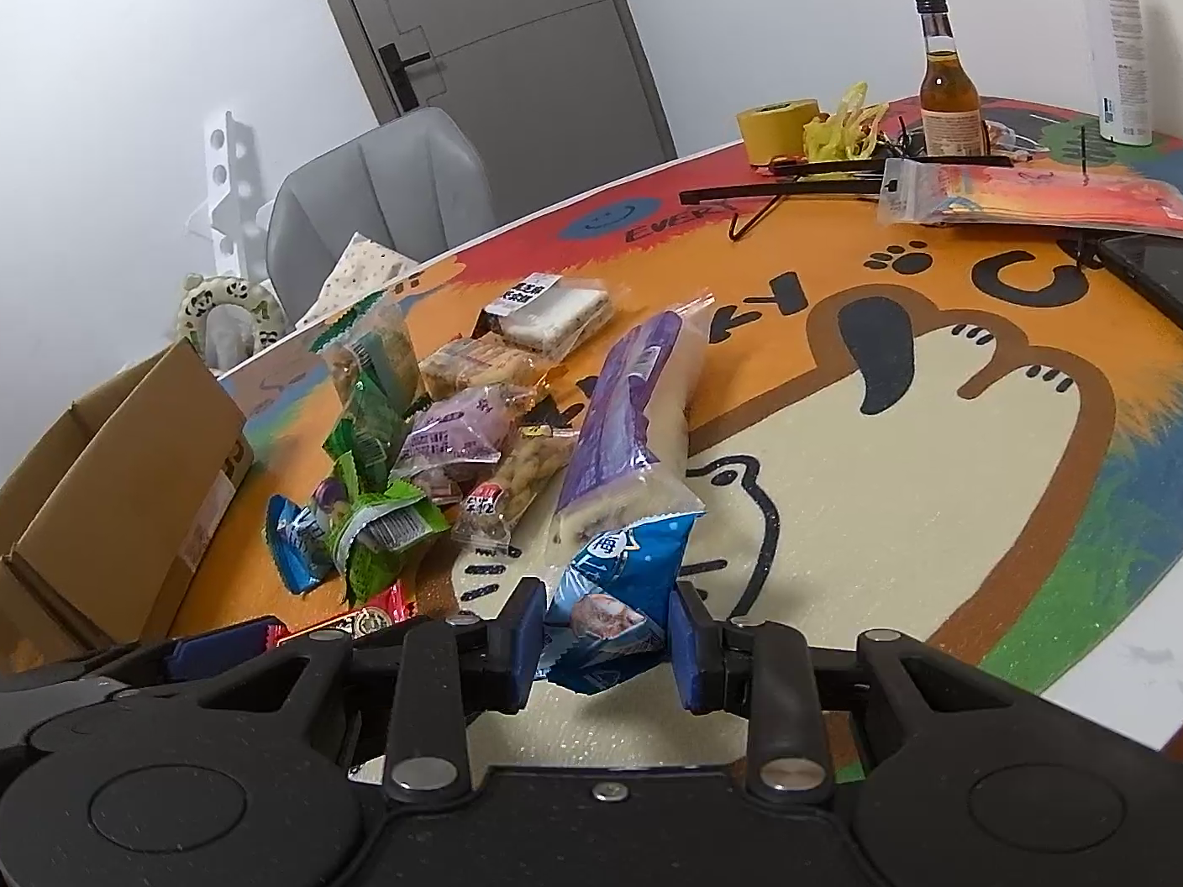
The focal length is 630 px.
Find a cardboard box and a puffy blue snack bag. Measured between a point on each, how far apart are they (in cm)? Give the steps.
Cardboard box: pixel (90, 542), depth ≈ 21.9 cm
Puffy blue snack bag: pixel (608, 606), depth ≈ 13.1 cm
Offset in the image plane ≈ 24.8 cm
Depth offset = 21.9 − 13.1 = 8.8 cm
Total distance = √(offset in the image plane² + depth offset²) = √(24.8² + 8.8²) = 26.3 cm
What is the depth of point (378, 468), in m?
0.26
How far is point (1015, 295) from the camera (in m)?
0.26
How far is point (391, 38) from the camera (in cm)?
155.9
